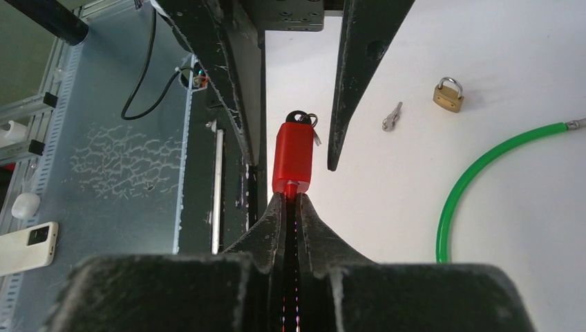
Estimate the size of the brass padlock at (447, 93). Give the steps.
True span: about 3.6 cm
Edges: (434, 89), (463, 98)
Span in pixels = sqrt((463 - 434)^2 + (98 - 89)^2) = 30 px
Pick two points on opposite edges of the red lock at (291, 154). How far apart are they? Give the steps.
True span: about 1.8 cm
Edges: (275, 153), (312, 157)
Span in pixels = sqrt((312 - 275)^2 + (157 - 153)^2) = 37 px
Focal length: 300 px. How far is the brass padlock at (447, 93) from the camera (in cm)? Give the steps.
Distance = focal length * true span / span in pixels = 300 * 3.6 / 30 = 36.0 cm
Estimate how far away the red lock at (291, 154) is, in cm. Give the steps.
Distance = focal length * true span / span in pixels = 300 * 1.8 / 37 = 14.6 cm
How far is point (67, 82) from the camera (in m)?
0.710
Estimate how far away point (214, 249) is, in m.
0.436
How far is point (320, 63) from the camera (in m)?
0.489
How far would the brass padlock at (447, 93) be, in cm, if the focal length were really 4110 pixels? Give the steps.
Distance = focal length * true span / span in pixels = 4110 * 3.6 / 30 = 493.2 cm
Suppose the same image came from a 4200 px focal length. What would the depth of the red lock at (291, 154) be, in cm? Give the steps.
Distance = focal length * true span / span in pixels = 4200 * 1.8 / 37 = 204.3 cm
